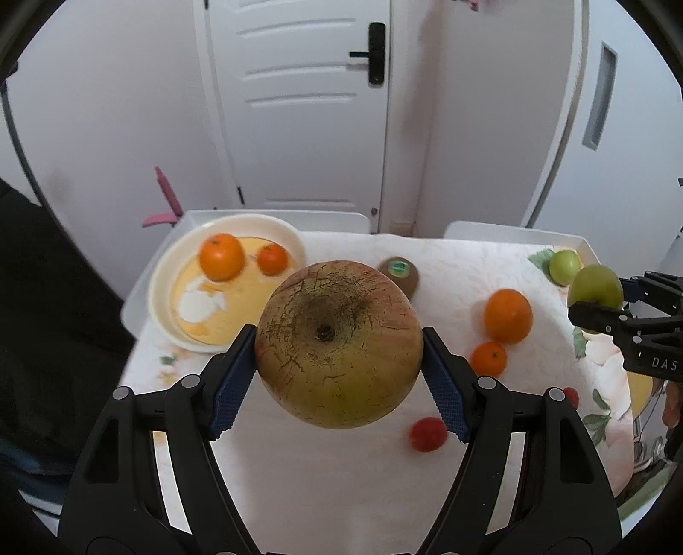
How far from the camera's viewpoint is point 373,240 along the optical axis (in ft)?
1.103

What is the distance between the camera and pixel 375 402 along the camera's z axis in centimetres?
7.5

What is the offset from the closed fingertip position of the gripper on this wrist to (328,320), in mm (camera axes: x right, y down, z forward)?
(-4, -15, -45)

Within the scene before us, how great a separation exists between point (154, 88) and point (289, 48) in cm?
53.5

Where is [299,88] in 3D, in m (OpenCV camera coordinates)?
(-0.170, -0.711, 0.901)

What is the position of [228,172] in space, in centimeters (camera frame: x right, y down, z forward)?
(-56.8, -45.3, 119.7)

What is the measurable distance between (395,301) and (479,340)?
0.205 m

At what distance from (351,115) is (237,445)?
112.2cm

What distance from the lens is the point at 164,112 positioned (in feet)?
2.212

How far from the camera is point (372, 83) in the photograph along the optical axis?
2.811ft

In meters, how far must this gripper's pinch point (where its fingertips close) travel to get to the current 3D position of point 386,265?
0.149

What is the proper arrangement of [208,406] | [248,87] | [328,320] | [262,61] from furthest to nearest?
[248,87] > [262,61] > [328,320] > [208,406]

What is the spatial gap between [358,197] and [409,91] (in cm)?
58.1

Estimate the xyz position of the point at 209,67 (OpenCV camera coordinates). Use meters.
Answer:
(-0.561, -0.832, 0.787)

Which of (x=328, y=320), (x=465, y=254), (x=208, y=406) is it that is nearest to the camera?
(x=208, y=406)

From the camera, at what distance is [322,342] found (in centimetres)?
8.2

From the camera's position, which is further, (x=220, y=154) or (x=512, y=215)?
(x=220, y=154)

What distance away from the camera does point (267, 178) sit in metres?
1.236

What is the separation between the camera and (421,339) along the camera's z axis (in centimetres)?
8.8

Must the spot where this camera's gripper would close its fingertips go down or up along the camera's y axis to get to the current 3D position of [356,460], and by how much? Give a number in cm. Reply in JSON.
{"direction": "down", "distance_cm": 12.5}

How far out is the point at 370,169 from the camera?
116.5cm

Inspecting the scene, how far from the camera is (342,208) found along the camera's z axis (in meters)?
1.343

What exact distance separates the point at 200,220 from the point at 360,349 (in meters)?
0.351

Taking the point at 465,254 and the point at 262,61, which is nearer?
the point at 465,254

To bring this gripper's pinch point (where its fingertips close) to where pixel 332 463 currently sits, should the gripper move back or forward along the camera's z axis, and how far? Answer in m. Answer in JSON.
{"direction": "forward", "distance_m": 0.034}

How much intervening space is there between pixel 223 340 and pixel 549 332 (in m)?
0.367

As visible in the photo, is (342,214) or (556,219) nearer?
(342,214)
